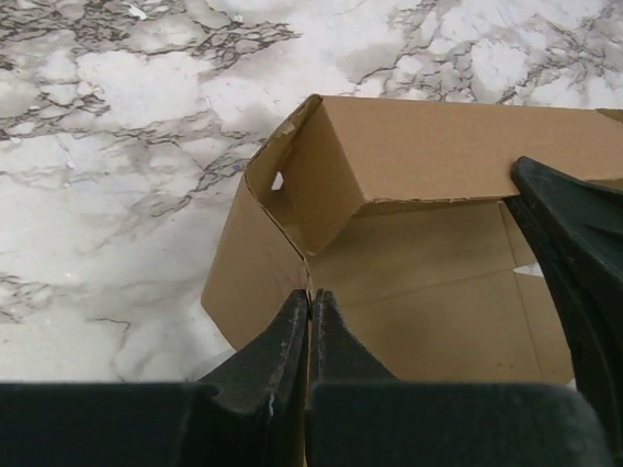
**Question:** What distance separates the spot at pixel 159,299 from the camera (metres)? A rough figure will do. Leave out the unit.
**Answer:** 0.22

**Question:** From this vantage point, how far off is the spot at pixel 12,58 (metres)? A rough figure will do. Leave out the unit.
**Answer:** 0.22

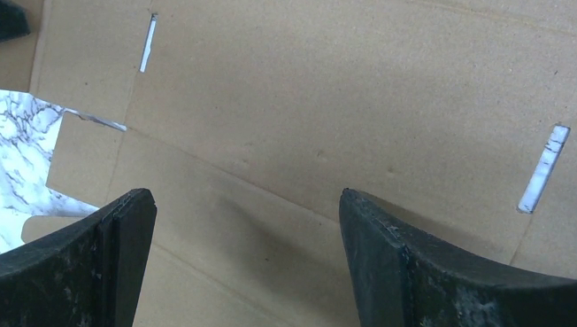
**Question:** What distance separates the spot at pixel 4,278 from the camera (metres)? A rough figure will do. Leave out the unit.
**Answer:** 0.06

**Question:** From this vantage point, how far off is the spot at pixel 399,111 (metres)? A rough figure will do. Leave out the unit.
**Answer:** 0.14

